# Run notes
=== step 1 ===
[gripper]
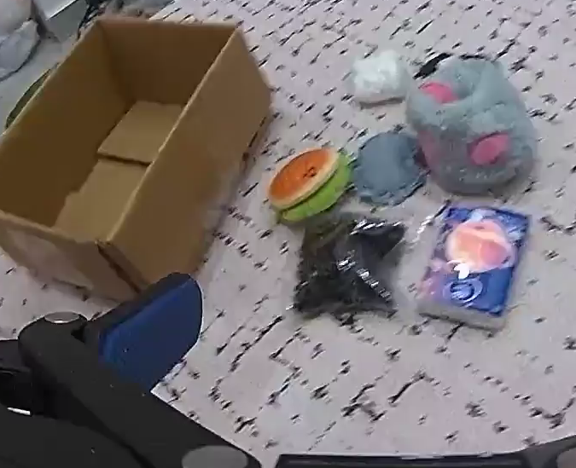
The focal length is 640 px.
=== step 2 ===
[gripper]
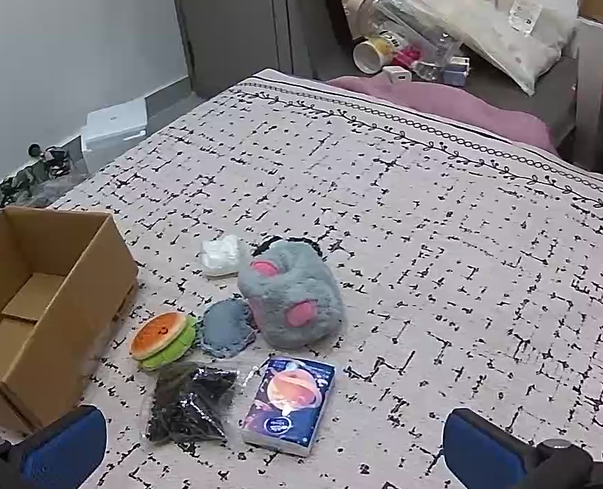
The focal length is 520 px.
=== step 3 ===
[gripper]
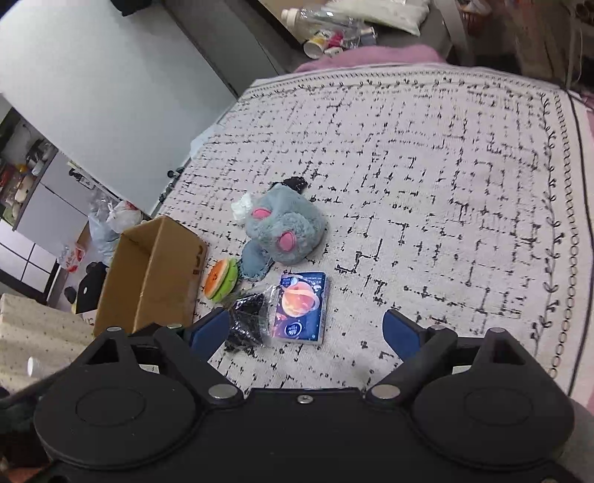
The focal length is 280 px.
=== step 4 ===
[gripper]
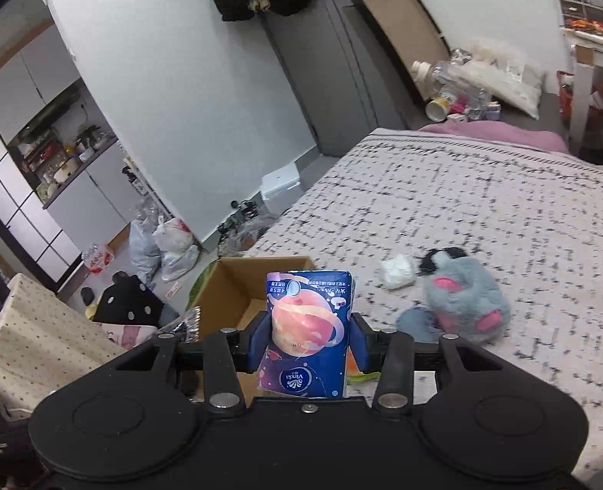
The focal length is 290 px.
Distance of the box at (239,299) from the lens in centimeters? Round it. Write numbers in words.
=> forty-two centimetres
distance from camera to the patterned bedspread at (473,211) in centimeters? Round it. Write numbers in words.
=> thirty-seven centimetres
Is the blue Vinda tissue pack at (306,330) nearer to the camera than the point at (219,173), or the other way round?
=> the blue Vinda tissue pack at (306,330)
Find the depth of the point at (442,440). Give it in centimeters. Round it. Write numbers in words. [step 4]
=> four centimetres
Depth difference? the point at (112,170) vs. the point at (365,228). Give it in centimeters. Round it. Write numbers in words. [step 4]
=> one hundred forty-seven centimetres
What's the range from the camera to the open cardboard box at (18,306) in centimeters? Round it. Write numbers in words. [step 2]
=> fifty centimetres
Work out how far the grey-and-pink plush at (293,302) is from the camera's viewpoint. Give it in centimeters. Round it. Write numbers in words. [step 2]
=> forty centimetres
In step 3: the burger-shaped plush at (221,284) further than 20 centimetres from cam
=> yes
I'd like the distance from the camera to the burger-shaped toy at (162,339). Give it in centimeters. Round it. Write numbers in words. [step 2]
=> forty-two centimetres
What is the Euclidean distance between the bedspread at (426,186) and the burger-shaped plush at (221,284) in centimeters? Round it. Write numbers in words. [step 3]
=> twenty-seven centimetres
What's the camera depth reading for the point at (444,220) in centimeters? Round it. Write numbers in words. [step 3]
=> twenty-six centimetres
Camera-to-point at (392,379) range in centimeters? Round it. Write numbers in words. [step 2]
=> forty centimetres
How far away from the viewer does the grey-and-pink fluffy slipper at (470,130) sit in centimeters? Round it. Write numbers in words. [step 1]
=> thirty-six centimetres
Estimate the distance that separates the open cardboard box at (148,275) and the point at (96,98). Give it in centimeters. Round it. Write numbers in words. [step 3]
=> one hundred thirty centimetres
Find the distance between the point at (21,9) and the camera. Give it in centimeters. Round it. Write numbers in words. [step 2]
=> one hundred twenty-six centimetres
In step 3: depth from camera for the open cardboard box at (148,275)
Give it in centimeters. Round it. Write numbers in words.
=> thirty-two centimetres
